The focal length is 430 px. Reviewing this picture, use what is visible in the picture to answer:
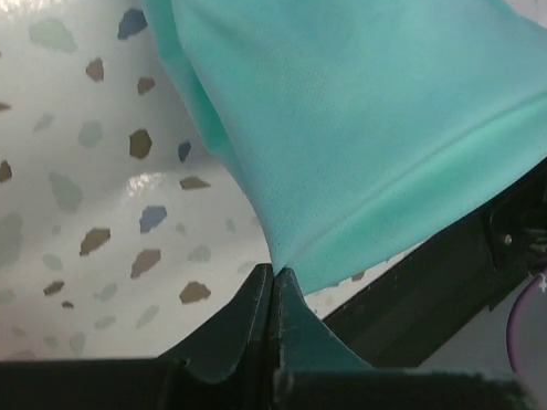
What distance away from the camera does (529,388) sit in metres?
0.517

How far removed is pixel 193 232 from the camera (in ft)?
0.862

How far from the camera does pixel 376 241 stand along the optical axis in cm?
16.3

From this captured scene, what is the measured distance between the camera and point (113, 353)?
25.7cm

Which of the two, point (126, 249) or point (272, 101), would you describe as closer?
point (272, 101)

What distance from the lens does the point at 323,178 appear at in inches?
6.07

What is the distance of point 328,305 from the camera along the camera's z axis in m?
0.329

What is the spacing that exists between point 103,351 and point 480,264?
0.334 m

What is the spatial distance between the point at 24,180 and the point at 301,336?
18.5 centimetres

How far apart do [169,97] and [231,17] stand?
0.071 meters

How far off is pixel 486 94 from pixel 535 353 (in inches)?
17.51

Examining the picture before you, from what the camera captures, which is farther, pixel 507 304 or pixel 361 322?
pixel 507 304

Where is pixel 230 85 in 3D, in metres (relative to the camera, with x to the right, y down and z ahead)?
(-0.017, -0.047, 0.171)

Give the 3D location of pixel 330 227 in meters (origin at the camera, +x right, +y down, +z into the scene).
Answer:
(0.020, 0.008, 0.150)

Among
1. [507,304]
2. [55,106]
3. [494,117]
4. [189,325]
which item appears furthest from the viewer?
[507,304]

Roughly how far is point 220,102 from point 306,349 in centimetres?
11.8

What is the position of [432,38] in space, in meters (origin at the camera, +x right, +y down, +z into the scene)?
(0.074, -0.078, 0.195)

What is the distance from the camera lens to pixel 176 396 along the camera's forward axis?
37 millimetres

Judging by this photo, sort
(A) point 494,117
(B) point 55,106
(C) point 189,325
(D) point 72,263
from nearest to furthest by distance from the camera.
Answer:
1. (A) point 494,117
2. (B) point 55,106
3. (D) point 72,263
4. (C) point 189,325

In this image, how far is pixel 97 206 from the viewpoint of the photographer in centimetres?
23.3

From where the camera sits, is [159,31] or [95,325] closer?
[159,31]

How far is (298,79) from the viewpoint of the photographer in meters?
0.173
